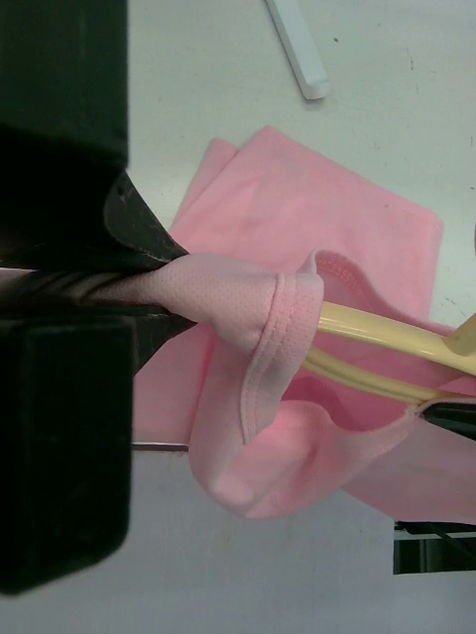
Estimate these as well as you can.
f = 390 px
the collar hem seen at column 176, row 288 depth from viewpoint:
10.9 cm.
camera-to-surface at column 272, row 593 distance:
39.6 cm.
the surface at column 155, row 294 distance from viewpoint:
10.9 cm.
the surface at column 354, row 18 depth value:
51.9 cm.
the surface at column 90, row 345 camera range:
3.7 cm.
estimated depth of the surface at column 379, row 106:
50.6 cm.
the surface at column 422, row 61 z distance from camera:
53.0 cm.
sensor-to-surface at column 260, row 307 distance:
11.1 cm.
